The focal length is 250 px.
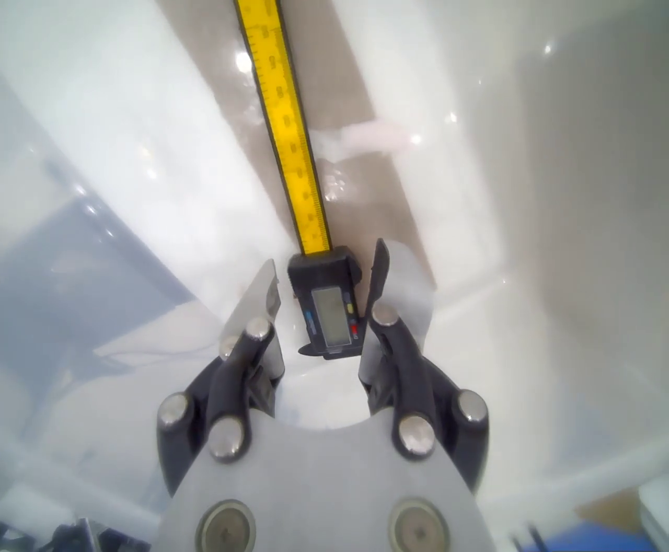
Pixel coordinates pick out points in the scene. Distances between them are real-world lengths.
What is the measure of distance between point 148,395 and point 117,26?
236mm

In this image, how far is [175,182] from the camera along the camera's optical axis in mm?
118

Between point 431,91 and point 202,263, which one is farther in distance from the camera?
point 202,263

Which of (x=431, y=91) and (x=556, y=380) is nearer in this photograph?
(x=431, y=91)

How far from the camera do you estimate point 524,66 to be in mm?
95

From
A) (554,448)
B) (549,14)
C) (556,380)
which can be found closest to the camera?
(549,14)

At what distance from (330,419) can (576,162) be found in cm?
23.9

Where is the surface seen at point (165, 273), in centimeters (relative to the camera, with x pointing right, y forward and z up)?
(-9.0, 14.2, -0.3)

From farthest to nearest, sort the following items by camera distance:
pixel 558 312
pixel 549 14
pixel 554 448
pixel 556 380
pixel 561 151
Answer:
pixel 554 448
pixel 556 380
pixel 558 312
pixel 561 151
pixel 549 14

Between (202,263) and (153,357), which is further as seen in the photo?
(153,357)

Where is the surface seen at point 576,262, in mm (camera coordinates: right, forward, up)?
(151, 140, 3)

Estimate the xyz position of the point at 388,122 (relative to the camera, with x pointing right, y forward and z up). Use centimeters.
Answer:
(2.8, 10.7, 6.3)

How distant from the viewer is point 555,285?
148 mm

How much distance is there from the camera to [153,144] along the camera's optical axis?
11.1 centimetres

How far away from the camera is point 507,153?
11.1cm

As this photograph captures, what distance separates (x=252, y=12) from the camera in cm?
8.2

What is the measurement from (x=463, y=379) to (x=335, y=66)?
0.714 feet

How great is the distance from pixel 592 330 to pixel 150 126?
29.6 centimetres

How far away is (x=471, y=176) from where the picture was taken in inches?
4.65

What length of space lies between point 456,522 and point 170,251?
0.505 feet

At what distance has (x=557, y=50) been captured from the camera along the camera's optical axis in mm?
92

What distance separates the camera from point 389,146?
0.112 meters

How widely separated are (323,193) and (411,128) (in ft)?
0.159
